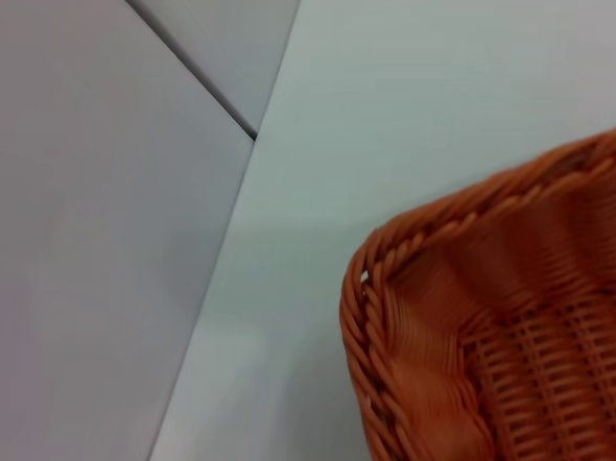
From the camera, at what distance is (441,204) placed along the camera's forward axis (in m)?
0.228

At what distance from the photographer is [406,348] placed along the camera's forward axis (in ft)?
0.777

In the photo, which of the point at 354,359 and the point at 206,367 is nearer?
the point at 354,359

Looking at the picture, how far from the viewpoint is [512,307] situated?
0.282 meters

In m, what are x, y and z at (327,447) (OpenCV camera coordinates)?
(0.009, 0.106, 0.311)

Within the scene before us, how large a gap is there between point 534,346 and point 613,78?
133 millimetres

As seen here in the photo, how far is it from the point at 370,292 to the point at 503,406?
0.322ft

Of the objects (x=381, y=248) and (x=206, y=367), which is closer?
(x=381, y=248)

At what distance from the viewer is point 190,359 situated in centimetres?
34.0

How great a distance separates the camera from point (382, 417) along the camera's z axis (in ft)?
0.697

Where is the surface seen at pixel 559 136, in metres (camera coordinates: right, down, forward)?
(0.118, -0.045, 0.304)

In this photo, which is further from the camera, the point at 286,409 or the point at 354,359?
the point at 286,409

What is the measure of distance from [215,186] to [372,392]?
0.149 metres

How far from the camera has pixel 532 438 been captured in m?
0.271

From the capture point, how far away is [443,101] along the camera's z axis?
0.325 m

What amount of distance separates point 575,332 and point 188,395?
19.3 cm

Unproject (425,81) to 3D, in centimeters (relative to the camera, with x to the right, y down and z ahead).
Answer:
(6.0, -7.7, 32.9)

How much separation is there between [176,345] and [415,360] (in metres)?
0.137

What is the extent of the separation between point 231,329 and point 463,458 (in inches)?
5.34

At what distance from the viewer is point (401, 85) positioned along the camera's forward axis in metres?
0.332

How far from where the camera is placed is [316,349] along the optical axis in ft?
1.050
